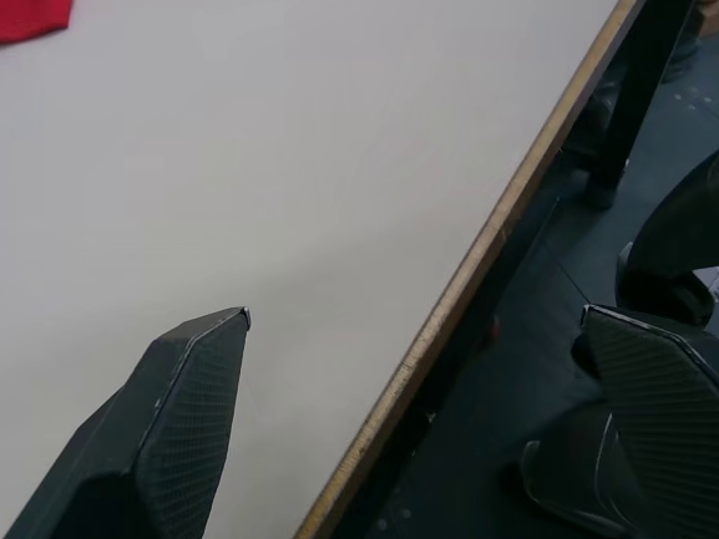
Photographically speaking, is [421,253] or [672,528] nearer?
[672,528]

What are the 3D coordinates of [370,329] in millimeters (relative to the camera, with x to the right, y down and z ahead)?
(3, 18, 144)

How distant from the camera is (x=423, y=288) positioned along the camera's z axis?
14.8 centimetres

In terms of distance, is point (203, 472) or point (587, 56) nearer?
point (203, 472)

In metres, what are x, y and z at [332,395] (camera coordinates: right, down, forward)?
(-0.008, 0.035, 0.135)

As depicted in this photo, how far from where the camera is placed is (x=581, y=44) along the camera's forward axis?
193 millimetres

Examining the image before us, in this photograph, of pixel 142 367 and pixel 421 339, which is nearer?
pixel 142 367

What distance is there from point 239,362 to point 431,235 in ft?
0.27

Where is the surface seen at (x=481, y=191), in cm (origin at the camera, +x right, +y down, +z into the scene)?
(4.1, -2.6, 16.4)

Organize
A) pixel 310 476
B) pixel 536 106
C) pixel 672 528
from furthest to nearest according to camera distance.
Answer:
pixel 536 106
pixel 310 476
pixel 672 528

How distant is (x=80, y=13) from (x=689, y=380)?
372 mm

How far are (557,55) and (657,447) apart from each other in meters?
0.17

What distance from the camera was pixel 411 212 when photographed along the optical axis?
0.17 m

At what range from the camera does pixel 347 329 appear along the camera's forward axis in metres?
0.15

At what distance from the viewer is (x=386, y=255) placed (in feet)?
0.52

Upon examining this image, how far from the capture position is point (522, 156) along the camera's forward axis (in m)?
0.17

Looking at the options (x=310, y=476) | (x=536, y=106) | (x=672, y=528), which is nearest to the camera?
(x=672, y=528)

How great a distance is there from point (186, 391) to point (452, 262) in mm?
100

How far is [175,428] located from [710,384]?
2.87 inches

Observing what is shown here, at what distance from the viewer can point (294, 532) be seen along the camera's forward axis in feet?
0.38

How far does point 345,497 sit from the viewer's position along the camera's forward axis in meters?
0.12

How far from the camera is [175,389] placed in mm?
66

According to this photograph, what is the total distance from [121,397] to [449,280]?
10.2cm
